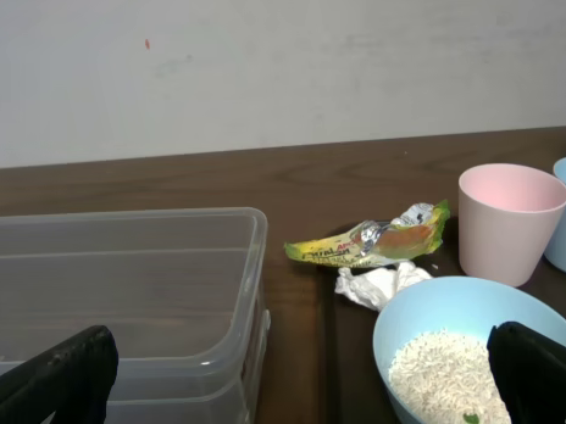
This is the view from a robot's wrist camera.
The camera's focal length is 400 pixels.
Suppose a robot drags the pink cup a little to the left. Relative to the image, is that away from the centre or toward the centre?
toward the centre

For the slowest grab of the pink cup, should the gripper parked at the left or right edge of the picture be used?
left

